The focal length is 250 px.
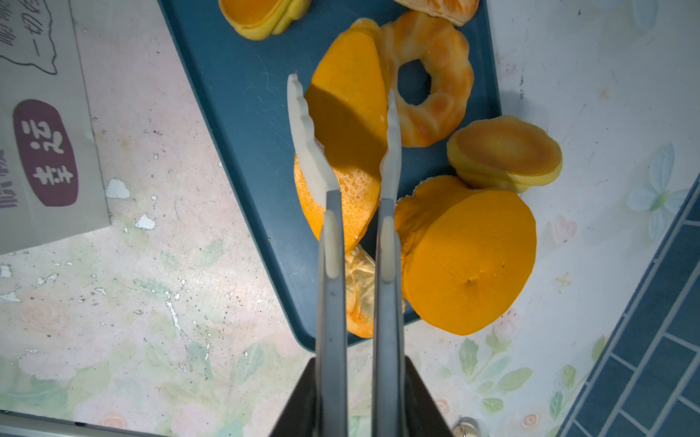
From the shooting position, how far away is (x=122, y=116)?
217mm

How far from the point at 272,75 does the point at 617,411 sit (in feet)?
2.08

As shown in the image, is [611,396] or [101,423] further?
[611,396]

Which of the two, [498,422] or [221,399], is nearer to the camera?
[221,399]

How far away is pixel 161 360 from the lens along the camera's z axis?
26.7 centimetres

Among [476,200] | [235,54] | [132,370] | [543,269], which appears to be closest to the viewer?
[476,200]

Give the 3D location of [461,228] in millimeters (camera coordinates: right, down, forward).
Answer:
(77, 0, 180)

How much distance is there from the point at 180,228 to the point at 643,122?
1.734 feet

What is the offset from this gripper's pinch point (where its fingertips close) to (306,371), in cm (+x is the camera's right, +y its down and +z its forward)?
(-1.6, -0.5, -0.9)

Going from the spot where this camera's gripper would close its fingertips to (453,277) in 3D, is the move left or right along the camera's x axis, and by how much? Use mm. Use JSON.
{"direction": "right", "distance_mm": 75}

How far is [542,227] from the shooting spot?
11.86 inches

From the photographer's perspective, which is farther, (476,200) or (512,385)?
(512,385)

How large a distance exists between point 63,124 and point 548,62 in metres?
0.45

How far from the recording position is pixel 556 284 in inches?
12.66

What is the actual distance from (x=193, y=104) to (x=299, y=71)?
0.10 m

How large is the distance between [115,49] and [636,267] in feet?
2.06

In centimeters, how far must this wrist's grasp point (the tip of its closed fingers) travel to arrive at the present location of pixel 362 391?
25.7

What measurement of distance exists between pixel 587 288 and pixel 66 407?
63.2 centimetres

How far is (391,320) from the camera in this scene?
8.1 centimetres

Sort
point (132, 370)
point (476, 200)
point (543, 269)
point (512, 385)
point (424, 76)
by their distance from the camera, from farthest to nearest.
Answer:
1. point (512, 385)
2. point (543, 269)
3. point (132, 370)
4. point (424, 76)
5. point (476, 200)

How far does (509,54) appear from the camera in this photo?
0.831 ft

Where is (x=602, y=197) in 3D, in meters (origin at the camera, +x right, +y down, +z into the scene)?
(0.304, -0.037, 0.305)

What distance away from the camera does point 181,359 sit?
270mm

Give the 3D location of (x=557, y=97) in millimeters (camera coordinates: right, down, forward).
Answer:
(220, -136, 270)

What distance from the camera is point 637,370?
14.51 inches

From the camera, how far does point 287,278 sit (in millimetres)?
263

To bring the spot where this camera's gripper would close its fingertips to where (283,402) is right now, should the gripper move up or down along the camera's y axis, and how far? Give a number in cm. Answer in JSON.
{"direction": "down", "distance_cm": 14.6}
